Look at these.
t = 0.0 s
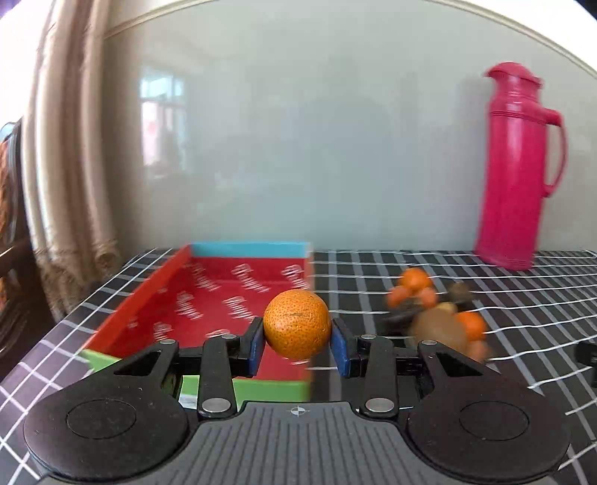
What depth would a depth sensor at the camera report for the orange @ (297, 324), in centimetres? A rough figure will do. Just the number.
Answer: 12
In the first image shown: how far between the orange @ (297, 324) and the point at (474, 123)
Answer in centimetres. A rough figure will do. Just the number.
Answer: 56
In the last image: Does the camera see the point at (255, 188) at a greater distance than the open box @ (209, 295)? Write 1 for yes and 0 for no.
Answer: 1
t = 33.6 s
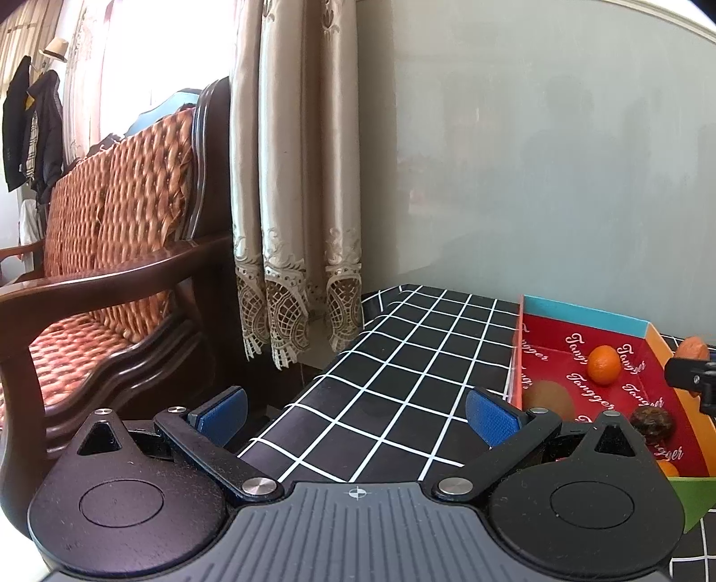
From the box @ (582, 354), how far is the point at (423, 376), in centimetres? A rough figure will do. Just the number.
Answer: 20
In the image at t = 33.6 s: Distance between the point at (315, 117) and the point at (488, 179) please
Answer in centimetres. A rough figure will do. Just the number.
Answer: 29
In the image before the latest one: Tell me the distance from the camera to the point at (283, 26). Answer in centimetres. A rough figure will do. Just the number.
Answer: 39
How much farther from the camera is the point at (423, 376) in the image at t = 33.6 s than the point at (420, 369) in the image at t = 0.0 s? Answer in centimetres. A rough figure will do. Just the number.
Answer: 22
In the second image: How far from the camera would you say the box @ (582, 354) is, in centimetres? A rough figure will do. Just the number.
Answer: 32
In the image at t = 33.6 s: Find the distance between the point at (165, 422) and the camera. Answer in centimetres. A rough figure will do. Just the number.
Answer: 8
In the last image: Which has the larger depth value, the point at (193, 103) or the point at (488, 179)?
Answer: point at (193, 103)
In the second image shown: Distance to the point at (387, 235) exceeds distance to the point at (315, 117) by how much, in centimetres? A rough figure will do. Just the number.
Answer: 12
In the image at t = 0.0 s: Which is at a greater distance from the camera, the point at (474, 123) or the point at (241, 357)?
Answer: point at (474, 123)
